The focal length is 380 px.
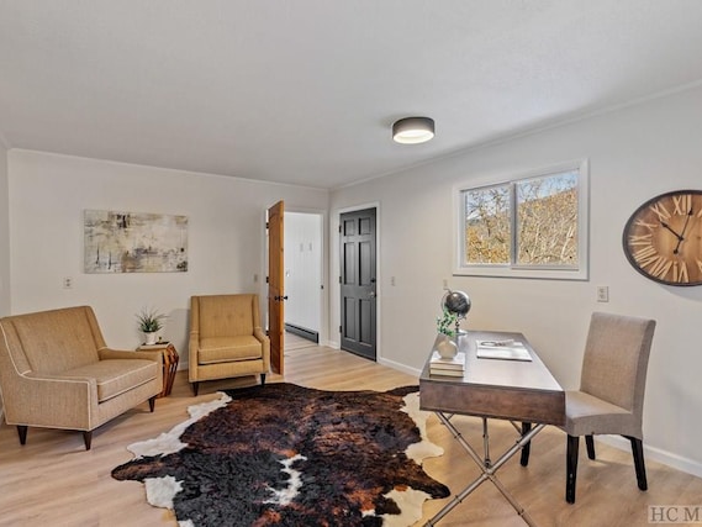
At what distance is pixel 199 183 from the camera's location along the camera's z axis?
4712mm

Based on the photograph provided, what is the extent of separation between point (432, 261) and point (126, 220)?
347 centimetres

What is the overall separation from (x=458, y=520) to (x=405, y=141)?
2.56m

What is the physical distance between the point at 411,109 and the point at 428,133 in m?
0.27

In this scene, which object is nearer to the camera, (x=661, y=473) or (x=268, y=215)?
(x=661, y=473)

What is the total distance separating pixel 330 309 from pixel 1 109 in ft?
14.2

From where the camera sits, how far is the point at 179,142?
3490 millimetres

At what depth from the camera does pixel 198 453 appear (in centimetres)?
258

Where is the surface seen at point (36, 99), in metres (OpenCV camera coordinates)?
(-2.15, -1.12, 2.51)

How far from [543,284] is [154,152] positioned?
3.89 m

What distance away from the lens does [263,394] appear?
3.77 metres

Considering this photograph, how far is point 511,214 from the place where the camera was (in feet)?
11.9

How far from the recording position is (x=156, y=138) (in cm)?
337

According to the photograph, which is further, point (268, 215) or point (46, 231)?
point (268, 215)

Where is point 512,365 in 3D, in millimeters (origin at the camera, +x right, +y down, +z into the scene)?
(886, 564, 2142)

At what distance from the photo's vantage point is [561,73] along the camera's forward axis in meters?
2.32

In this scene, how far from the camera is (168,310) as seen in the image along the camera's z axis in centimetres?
449

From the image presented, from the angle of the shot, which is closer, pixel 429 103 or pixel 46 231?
pixel 429 103

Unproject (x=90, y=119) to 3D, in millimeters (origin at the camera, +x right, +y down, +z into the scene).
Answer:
(-2024, -1121, 2875)

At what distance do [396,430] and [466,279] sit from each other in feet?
5.46

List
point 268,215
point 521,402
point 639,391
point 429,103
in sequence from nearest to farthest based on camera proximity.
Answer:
point 521,402
point 639,391
point 429,103
point 268,215

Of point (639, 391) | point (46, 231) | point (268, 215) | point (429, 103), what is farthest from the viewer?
point (268, 215)

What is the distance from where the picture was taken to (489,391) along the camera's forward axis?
1.78m
